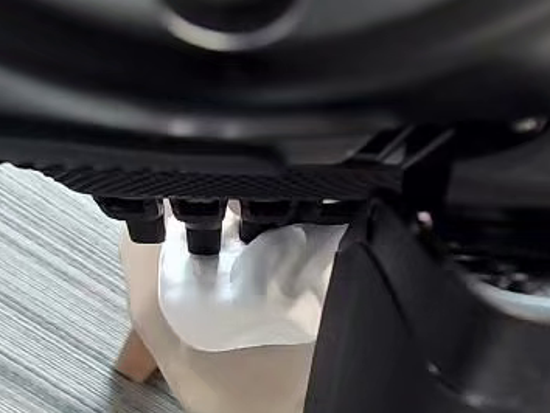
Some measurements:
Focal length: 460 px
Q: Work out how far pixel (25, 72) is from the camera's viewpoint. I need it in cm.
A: 5.0
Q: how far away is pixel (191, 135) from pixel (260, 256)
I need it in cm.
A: 6.8
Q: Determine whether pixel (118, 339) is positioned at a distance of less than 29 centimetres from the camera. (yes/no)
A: No
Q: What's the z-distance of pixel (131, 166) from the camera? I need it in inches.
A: 2.5
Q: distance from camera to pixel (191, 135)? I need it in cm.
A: 5.5
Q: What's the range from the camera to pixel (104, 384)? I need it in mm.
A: 527
